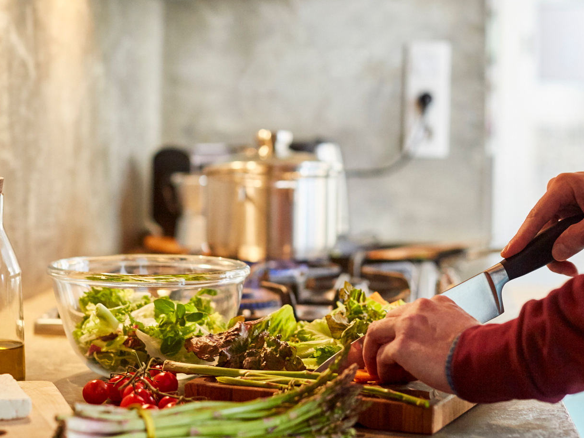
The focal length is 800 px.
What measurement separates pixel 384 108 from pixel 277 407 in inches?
79.3

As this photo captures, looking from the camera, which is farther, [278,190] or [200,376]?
[278,190]

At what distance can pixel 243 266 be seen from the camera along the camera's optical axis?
1147mm

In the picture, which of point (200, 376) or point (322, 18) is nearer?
point (200, 376)

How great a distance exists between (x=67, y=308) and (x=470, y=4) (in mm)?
2007

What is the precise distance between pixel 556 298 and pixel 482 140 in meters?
2.01

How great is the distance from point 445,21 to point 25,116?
5.05ft

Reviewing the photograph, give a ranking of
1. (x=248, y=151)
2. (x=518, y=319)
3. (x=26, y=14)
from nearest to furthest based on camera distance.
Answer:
(x=518, y=319)
(x=26, y=14)
(x=248, y=151)

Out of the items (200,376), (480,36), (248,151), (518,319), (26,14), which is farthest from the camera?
(480,36)

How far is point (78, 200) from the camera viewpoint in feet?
6.62

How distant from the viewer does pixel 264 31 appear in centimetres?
274

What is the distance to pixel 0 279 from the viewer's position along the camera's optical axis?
3.33ft

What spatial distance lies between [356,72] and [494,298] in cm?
185

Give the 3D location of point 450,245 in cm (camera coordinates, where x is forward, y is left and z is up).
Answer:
(234, -46, -8)

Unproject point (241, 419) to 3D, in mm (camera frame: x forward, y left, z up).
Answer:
(770, 48, -193)

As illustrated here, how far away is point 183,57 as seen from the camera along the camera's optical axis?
2.77 meters

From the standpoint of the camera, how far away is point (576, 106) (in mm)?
3193

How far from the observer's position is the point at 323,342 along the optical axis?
1081mm

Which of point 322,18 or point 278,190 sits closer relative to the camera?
point 278,190

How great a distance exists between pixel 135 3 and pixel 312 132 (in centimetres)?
72

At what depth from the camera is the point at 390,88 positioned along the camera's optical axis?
2.70m

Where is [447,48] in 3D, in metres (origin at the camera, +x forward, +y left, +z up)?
(2.68, -0.51, 0.56)

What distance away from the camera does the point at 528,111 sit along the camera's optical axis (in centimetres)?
323
